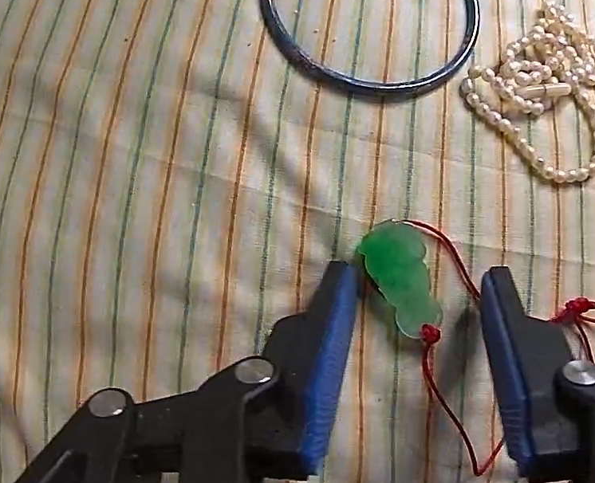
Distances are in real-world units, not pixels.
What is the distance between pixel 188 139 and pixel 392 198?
0.056m

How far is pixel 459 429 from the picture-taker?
12.2cm

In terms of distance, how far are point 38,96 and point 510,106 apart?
13.9 cm

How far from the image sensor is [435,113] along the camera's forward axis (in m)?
0.132

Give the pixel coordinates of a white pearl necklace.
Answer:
(544, 97)

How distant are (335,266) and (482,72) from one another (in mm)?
71

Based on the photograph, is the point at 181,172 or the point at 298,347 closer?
the point at 298,347

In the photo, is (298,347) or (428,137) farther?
(428,137)

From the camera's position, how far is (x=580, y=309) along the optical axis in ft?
0.405

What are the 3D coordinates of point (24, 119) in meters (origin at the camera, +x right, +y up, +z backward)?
(-0.079, 0.029, -0.121)

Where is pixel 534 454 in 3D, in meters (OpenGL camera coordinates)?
(0.032, -0.033, -0.062)

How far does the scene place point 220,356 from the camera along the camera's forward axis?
120 mm

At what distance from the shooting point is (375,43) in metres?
0.133

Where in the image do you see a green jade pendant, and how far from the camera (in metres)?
[398, 285], 0.122 metres

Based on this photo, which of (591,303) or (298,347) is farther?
(591,303)

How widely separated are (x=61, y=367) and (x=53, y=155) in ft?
0.179

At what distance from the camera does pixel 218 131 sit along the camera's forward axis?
0.412 ft

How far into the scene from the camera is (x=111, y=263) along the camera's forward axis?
0.393ft

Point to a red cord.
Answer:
(454, 417)

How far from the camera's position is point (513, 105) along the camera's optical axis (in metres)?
0.134

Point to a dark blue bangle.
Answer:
[372, 1]

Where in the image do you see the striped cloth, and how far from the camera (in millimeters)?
[13, 131], 120 millimeters
